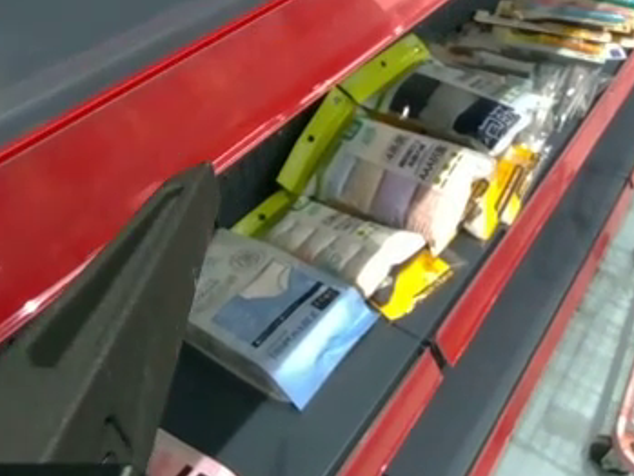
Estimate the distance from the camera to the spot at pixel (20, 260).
That's 167 mm.
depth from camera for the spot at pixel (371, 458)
542 mm or so.
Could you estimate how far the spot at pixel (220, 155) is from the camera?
About 203 mm.
